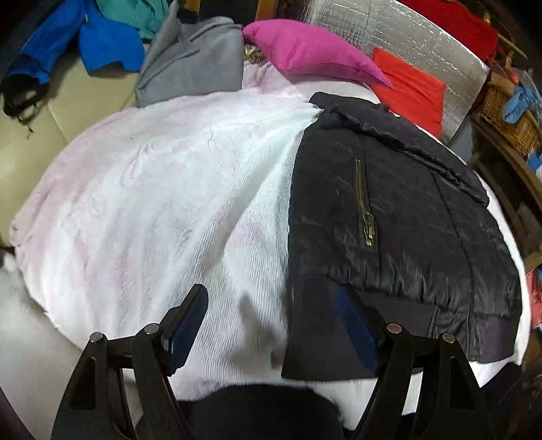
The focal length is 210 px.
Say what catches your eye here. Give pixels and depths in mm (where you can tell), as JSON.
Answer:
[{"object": "pink pillow", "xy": [311, 54], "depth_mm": 367}, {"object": "brass zipper", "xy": [364, 203], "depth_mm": 205}, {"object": "white fleece blanket", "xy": [162, 203], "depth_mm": 203}, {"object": "wicker basket", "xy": [498, 119]}, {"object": "black jacket", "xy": [399, 216], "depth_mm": 203}, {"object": "silver foil panel", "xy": [423, 37]}]

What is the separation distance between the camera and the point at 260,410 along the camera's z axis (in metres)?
0.103

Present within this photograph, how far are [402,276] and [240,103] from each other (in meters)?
0.417

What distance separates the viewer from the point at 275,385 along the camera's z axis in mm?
127

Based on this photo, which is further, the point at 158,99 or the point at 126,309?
the point at 158,99

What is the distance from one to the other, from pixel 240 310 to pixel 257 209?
97mm

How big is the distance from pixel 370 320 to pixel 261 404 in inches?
3.98

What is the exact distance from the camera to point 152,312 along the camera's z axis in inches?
5.79

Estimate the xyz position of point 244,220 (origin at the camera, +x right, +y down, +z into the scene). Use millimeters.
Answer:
(-25, -10, 193)

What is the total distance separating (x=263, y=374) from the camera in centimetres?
13.0

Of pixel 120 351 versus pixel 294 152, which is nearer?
pixel 120 351

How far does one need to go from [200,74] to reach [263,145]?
0.337 m

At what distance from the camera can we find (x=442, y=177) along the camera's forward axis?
30.4cm

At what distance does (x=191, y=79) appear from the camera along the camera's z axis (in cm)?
37.7

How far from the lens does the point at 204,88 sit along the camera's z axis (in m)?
0.398

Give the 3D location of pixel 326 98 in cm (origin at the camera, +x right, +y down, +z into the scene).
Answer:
(11.5, -27.3, 35.3)

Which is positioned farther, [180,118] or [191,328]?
[180,118]

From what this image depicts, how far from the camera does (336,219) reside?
0.598ft
